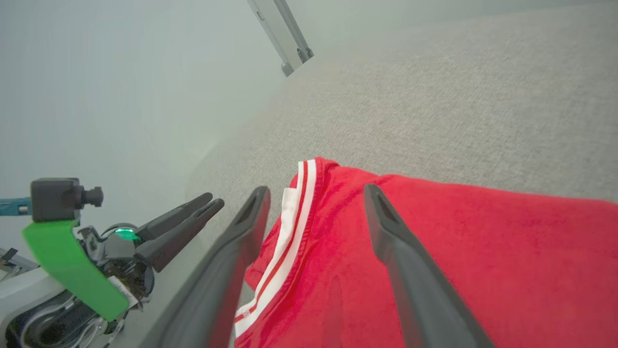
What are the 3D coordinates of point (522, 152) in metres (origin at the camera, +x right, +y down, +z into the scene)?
(0.148, -0.014, 0.159)

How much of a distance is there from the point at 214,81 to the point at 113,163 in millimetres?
440

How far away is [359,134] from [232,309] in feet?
0.735

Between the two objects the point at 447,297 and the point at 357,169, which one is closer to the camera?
the point at 447,297

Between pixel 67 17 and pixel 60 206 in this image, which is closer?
pixel 60 206

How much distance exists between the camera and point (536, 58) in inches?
8.26

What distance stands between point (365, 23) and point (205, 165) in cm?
71.3

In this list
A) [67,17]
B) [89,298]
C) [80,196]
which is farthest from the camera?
[67,17]

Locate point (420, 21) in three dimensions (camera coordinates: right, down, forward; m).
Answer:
(0.315, -0.424, 0.652)

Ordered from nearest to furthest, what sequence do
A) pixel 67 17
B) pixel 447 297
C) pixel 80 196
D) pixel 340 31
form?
pixel 447 297 < pixel 80 196 < pixel 67 17 < pixel 340 31

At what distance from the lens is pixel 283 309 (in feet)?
0.559

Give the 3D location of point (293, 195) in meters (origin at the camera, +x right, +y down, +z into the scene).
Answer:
(-0.012, 0.019, 0.202)

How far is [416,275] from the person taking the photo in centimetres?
6.8

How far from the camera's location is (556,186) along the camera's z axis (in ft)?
0.446

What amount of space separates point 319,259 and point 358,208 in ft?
0.154

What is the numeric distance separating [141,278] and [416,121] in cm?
28.3

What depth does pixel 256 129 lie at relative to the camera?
413 mm

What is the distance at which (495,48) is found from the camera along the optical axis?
249mm

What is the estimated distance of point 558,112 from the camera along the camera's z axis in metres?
0.164

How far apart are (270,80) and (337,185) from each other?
0.965 meters

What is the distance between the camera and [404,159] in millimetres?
206

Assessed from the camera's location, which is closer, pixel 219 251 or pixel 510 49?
pixel 219 251

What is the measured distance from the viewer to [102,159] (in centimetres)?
72.4
